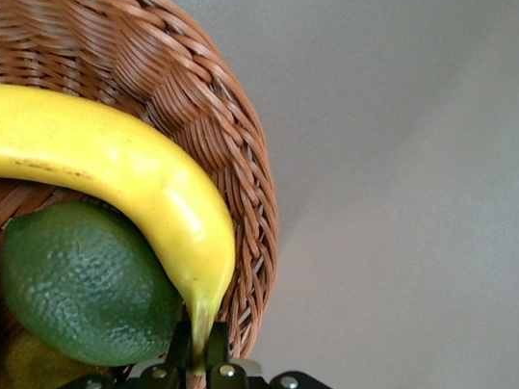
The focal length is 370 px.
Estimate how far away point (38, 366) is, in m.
0.154
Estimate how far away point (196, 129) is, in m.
0.155
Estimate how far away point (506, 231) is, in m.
0.265
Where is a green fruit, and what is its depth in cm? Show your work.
Position in the image: (86, 284)
Edge pixels: (23, 325), (150, 248)
Apparent span = sqrt((150 - 23)^2 + (325 - 248)^2) = 149 px
True span ≈ 5.3 cm
Depth = focal length * true span / apparent span = 370 * 5.3 / 149 = 13.2 cm
